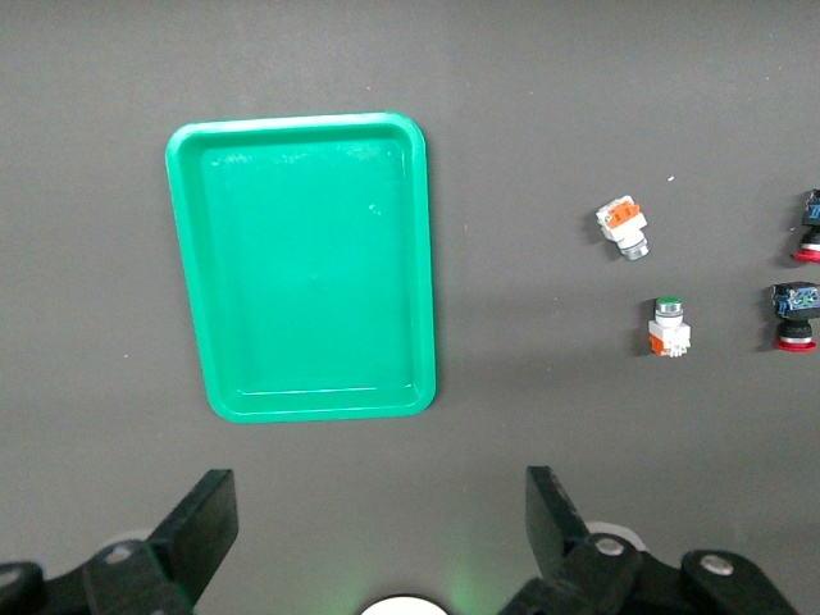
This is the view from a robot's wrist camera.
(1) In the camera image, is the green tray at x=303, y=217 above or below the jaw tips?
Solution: above
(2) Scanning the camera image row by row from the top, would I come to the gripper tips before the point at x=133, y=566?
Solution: yes
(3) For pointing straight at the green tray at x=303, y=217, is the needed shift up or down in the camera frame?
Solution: up
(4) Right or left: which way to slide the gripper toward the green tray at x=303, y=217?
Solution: left
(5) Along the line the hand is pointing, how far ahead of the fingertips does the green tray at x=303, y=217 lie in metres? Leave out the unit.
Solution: 0.391
